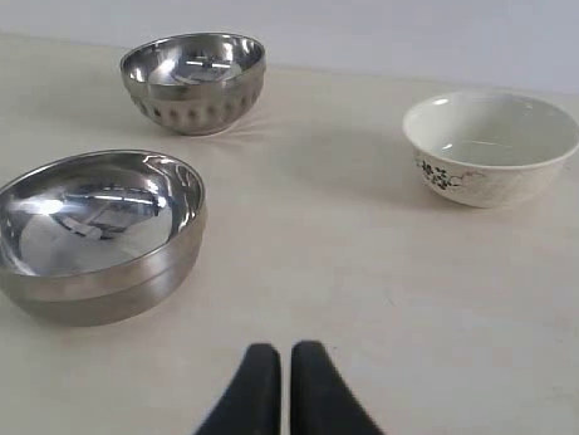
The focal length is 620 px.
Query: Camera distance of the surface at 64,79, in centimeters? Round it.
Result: 73 cm
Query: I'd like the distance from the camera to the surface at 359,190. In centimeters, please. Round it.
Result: 50 cm
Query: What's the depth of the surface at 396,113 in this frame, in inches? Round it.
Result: 24 in
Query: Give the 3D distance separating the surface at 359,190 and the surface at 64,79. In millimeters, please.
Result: 421 mm
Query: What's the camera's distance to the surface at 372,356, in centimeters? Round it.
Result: 35 cm
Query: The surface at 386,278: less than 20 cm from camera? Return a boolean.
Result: false
